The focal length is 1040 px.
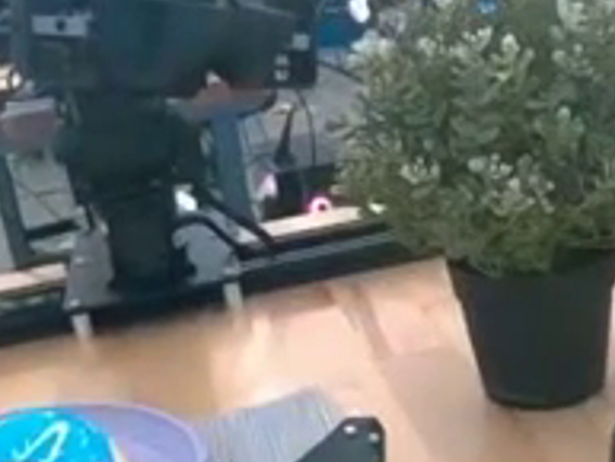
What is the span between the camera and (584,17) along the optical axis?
1.499 feet

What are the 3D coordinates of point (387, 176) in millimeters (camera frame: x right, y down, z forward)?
(38, -24, 472)

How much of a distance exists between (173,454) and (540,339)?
18.9cm

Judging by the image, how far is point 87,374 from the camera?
0.666 meters

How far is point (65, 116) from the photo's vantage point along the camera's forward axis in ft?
2.360

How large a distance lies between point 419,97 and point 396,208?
0.051m

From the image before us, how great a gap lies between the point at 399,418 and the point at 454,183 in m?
0.146

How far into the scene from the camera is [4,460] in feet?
1.380

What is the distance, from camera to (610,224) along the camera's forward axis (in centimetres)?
45.8

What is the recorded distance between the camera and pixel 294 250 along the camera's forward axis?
79.8 centimetres

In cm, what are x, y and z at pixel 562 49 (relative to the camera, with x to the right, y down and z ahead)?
(11.3, -7.9, 45.0)

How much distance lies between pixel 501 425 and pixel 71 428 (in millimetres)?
212

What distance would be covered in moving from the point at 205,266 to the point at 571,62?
38.4 cm

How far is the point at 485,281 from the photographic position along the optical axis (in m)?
0.493

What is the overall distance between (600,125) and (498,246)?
68 millimetres

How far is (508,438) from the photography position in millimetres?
493

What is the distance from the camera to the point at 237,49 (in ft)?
1.933

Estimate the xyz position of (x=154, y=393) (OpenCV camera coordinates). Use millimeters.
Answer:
(-90, 99, 621)
